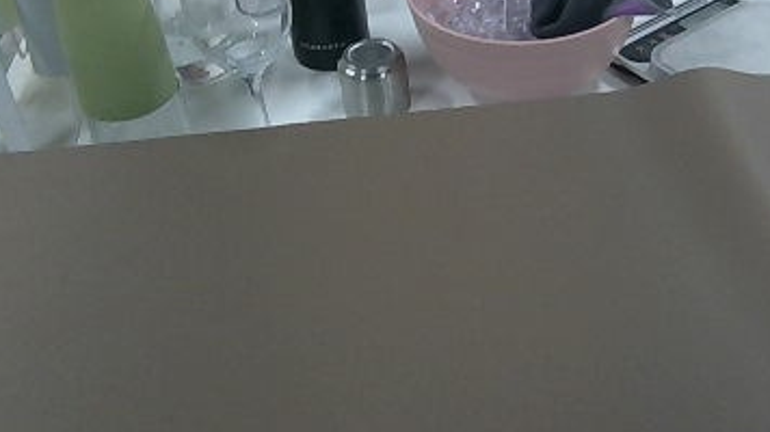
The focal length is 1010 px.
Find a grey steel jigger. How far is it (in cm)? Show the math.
Pixel: (370, 65)
Edge pixels: (339, 82), (406, 72)
Apparent span = √((406 − 339)² + (82 − 72)²) = 68 px
Physical span ≈ 5.4 cm
Distance = focal length × physical span / apparent span = 1010 × 5.4 / 68 = 80.2 cm
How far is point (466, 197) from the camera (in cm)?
60.9
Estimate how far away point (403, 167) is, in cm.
63.3
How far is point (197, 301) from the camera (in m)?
0.56
